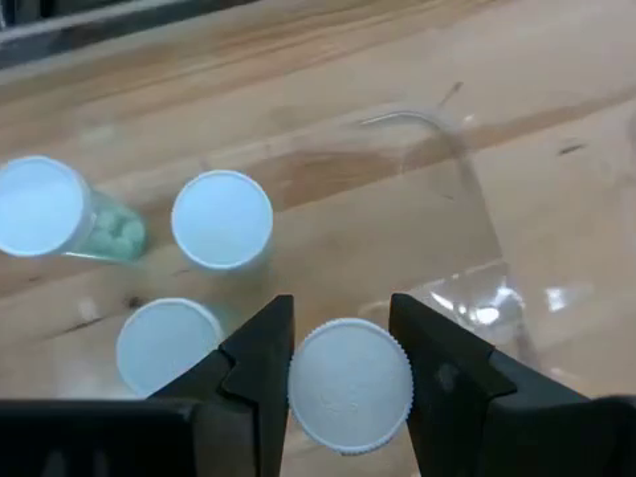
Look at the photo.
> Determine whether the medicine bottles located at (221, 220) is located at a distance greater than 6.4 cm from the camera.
Yes.
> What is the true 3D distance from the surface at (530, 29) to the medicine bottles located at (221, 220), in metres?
Just about 0.176 m.
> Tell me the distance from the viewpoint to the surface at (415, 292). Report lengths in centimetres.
That's 17.7 cm.
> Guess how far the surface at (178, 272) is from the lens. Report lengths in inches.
I'd estimate 6.6 in.
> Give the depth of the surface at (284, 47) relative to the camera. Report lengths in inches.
I'd say 7.3 in.
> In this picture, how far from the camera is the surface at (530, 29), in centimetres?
19.8 cm or so.
